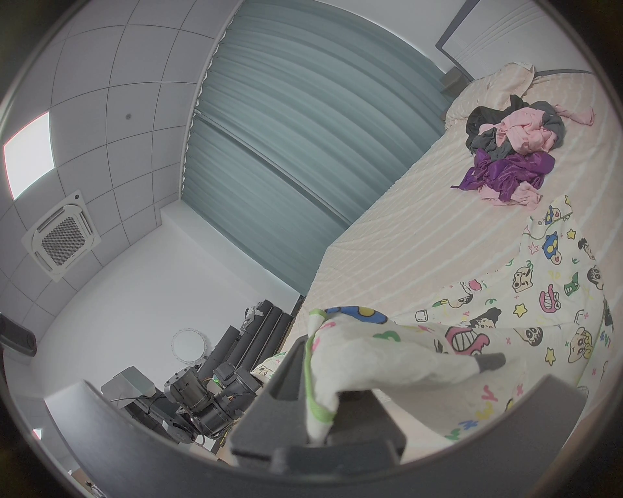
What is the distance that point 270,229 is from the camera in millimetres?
2243

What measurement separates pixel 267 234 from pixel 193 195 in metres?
1.573

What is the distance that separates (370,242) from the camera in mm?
891

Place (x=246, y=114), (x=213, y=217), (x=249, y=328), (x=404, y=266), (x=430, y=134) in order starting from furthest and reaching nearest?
(x=213, y=217)
(x=249, y=328)
(x=246, y=114)
(x=430, y=134)
(x=404, y=266)

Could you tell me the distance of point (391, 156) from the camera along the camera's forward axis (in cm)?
129.5

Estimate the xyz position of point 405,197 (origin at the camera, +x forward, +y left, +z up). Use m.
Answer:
(0.852, -0.535, 0.293)

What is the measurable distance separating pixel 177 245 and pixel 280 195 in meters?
2.110

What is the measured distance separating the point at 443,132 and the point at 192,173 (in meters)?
3.245

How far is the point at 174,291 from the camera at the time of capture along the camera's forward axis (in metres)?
2.065

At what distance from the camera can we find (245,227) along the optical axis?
2396 millimetres

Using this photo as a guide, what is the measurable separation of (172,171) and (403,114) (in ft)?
10.162

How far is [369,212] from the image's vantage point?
4.273ft

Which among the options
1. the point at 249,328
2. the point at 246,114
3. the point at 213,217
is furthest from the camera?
the point at 213,217

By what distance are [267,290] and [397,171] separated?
237.9cm

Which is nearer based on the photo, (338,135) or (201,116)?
(338,135)

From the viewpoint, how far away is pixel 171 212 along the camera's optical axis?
2.346 meters

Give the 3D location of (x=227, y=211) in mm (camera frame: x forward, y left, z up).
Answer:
(2345, 1252, 564)

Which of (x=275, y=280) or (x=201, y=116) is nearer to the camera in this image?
(x=201, y=116)

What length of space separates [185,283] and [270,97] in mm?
2732

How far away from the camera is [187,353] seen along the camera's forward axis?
67.50 inches

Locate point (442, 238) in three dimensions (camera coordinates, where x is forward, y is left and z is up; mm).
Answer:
(422, -396, 32)

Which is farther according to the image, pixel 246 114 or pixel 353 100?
pixel 246 114

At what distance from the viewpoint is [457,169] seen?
514 millimetres
